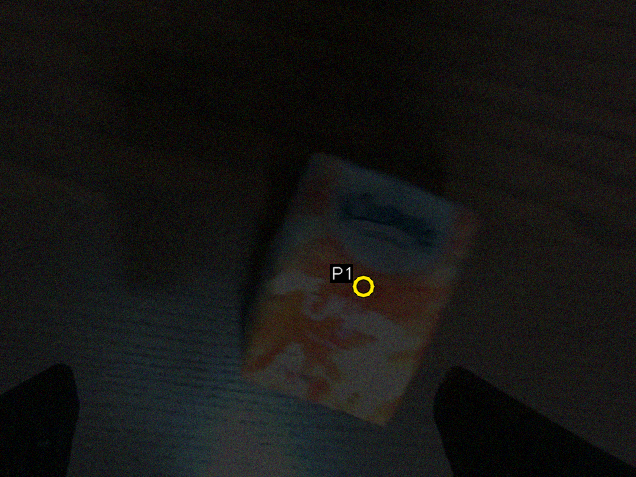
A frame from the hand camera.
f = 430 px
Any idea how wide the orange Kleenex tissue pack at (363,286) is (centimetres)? 5.4
